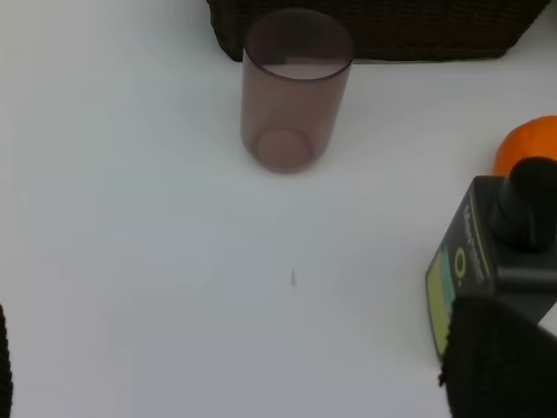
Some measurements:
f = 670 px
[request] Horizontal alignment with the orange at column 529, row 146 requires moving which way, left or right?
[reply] Right.
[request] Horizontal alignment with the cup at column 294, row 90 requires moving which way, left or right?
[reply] Right.
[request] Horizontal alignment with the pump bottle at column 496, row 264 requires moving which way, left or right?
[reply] Right.
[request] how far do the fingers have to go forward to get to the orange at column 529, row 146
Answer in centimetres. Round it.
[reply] 30cm.
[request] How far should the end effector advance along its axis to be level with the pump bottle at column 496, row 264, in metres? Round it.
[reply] 0.16m.
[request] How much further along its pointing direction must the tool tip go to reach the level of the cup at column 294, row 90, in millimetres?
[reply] 279mm.
